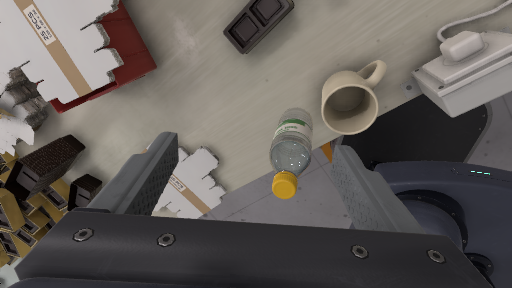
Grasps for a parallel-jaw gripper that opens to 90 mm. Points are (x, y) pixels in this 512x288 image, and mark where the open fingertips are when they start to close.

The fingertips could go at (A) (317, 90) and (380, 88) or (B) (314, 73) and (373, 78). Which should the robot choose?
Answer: A

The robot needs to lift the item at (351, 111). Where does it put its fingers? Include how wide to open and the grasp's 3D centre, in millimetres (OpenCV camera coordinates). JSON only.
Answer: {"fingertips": [[320, 91], [380, 98]], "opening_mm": 90, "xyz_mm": [144, -75, 407]}

